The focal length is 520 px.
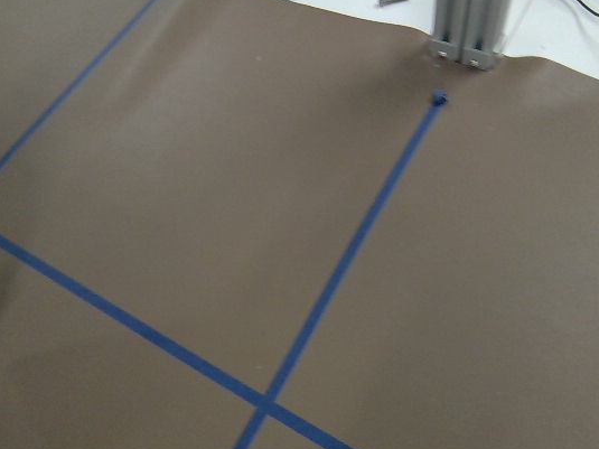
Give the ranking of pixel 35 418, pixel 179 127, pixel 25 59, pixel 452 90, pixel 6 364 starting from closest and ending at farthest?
1. pixel 35 418
2. pixel 6 364
3. pixel 452 90
4. pixel 179 127
5. pixel 25 59

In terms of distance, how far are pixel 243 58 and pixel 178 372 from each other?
1.141ft

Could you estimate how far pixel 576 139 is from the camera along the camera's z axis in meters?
0.46

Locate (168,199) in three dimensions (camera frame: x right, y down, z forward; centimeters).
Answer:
(-12.8, -2.4, 50.8)

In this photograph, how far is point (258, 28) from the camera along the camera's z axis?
60.2 centimetres

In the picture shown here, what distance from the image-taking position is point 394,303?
41.9 cm

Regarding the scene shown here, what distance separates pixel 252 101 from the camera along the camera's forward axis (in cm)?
55.0

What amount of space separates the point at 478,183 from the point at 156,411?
1.088 feet

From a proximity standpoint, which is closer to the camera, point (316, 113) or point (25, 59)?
point (316, 113)

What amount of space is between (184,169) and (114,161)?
81mm

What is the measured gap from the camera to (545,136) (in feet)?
1.53

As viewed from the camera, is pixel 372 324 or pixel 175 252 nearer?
pixel 372 324

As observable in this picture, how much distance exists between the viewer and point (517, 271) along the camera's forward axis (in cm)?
41.3

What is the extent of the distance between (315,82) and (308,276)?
0.724ft

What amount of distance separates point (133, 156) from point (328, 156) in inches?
8.12

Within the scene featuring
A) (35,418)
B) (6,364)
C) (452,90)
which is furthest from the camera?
(452,90)

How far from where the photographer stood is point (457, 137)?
1.585 feet

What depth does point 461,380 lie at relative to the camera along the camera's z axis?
38.3cm

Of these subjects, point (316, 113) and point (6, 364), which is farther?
point (316, 113)

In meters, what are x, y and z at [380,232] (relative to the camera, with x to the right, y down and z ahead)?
(0.070, 0.007, 0.451)

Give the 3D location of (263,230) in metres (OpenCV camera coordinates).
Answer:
(-0.033, 0.005, 0.473)

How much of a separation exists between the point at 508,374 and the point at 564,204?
155mm

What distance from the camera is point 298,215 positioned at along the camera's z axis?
1.556ft
